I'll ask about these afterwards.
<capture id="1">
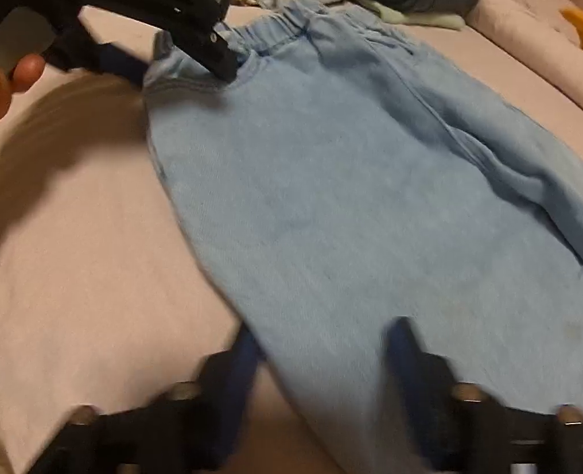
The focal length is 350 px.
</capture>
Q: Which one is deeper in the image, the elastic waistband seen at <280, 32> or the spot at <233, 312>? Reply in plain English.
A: That's the elastic waistband seen at <280, 32>.
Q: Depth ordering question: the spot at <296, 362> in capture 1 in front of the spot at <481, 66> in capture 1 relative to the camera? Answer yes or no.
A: yes
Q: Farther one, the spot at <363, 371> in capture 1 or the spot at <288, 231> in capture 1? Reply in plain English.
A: The spot at <288, 231> in capture 1 is farther.
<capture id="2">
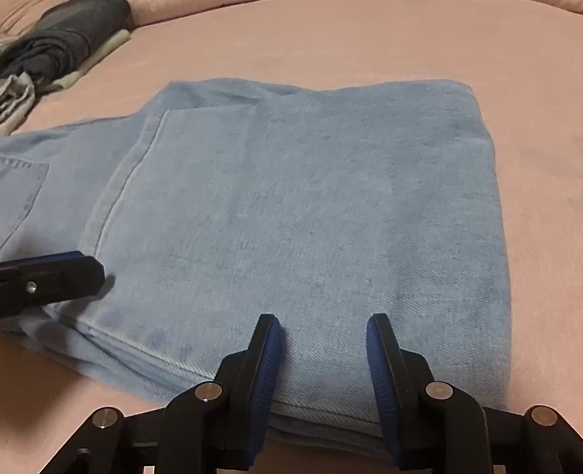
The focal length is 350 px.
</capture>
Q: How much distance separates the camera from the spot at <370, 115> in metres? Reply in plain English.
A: About 0.17m from the camera.
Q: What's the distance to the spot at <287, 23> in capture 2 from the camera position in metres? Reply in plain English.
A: Approximately 0.35m.
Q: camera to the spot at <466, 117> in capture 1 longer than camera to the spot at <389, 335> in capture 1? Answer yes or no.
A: yes
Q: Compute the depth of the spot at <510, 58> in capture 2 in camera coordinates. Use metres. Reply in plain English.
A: About 0.22m from the camera.
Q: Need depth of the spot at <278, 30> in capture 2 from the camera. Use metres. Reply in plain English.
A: The spot at <278, 30> in capture 2 sits about 0.33m away.
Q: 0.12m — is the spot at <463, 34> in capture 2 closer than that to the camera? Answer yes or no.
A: no
